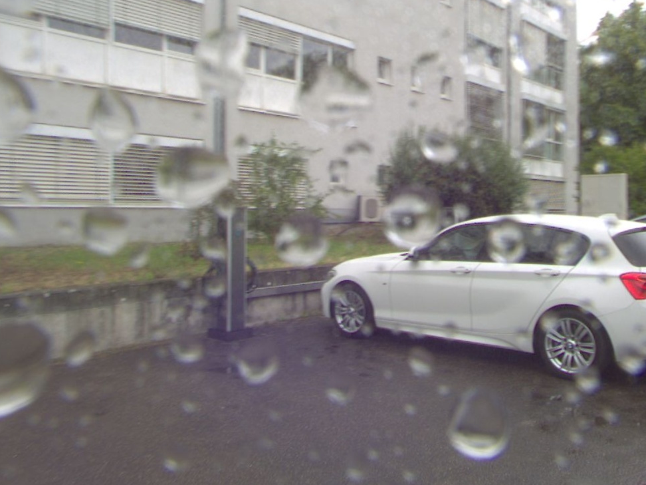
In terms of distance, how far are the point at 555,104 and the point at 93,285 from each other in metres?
25.0

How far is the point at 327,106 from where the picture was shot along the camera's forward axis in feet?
57.4

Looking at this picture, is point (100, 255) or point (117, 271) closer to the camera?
point (117, 271)

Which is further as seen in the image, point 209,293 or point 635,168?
point 635,168

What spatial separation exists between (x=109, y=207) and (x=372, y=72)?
9.02 m

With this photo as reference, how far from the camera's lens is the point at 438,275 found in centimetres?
674

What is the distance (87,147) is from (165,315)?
6.33 meters

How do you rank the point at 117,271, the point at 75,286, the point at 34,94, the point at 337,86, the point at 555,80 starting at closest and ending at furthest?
the point at 75,286 < the point at 117,271 < the point at 34,94 < the point at 337,86 < the point at 555,80

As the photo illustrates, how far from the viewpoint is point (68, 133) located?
40.0 feet

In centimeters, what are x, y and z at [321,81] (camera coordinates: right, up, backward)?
(-2, 472, -1967)

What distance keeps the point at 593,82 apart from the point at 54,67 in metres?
33.9

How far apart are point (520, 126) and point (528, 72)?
8.90ft

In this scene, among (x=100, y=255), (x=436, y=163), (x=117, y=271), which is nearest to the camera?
(x=117, y=271)

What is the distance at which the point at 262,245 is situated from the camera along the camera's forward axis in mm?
12480

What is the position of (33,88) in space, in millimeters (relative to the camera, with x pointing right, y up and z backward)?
(-5079, 2621, -11664)

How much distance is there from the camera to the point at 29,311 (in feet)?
20.8

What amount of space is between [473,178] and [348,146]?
505cm

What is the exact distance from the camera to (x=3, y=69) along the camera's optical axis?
1145 centimetres

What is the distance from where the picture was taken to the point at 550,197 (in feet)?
90.8

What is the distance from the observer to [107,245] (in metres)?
11.3

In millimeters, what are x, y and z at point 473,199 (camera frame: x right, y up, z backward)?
(3257, 887, -13867)

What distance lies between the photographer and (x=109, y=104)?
41.9 feet

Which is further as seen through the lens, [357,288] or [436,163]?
[436,163]
